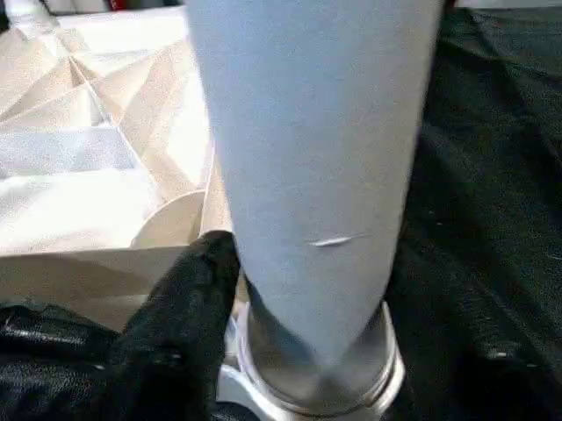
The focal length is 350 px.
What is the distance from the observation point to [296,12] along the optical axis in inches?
1.81

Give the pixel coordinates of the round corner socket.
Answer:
(316, 367)

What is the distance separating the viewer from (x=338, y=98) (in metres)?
0.05

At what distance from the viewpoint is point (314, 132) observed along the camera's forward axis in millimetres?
56
